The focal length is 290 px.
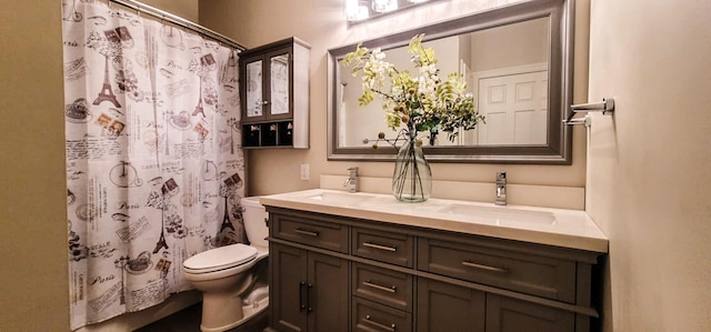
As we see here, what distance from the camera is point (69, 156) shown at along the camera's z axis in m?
1.51

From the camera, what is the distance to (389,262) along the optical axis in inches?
48.7

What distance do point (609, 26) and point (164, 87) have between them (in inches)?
87.9

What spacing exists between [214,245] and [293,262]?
988 mm

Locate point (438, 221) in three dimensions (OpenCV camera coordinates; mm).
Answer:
(311, 209, 1104)

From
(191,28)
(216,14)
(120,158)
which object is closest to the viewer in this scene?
(120,158)

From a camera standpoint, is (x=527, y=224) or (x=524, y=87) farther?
(x=524, y=87)

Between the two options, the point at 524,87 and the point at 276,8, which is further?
the point at 276,8

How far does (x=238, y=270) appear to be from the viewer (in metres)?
1.81

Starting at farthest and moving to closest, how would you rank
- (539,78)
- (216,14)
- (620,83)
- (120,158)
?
(216,14)
(120,158)
(539,78)
(620,83)

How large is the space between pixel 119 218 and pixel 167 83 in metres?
0.87

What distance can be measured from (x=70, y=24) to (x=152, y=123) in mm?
599

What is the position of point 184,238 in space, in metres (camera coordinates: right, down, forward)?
(-1.17, 0.49, 2.01)

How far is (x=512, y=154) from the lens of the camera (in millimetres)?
1443

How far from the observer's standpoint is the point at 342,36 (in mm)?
2002

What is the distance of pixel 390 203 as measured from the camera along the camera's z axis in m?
1.48

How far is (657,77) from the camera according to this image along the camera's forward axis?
0.55 meters

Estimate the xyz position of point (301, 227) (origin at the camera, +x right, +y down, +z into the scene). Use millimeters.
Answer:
(-278, 315, 1515)

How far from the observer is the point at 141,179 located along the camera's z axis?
1.78 metres

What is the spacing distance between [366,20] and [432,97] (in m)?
0.78

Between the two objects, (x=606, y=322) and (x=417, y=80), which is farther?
(x=417, y=80)

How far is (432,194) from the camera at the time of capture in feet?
5.41

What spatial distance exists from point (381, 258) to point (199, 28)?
2.06 m
